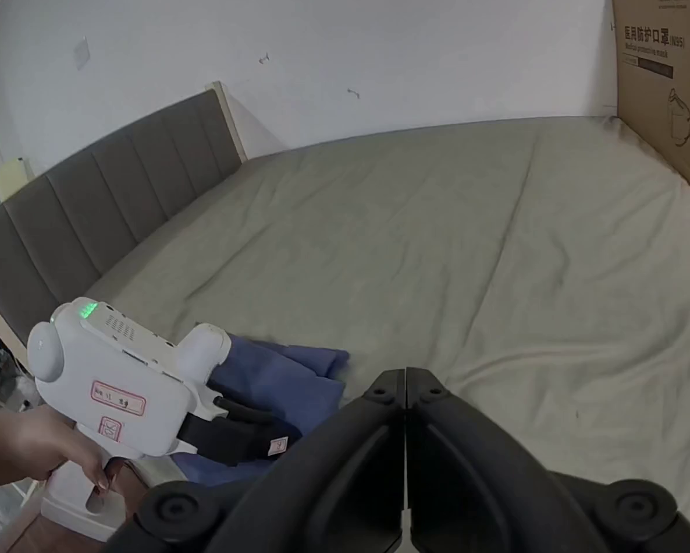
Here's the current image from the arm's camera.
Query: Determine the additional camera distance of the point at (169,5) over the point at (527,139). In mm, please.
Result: About 299 mm.
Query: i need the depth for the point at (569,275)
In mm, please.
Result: About 353 mm.
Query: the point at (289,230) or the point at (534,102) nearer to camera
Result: The point at (289,230).
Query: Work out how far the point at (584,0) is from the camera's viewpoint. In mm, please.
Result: About 564 mm.
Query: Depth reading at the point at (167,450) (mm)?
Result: About 197 mm.
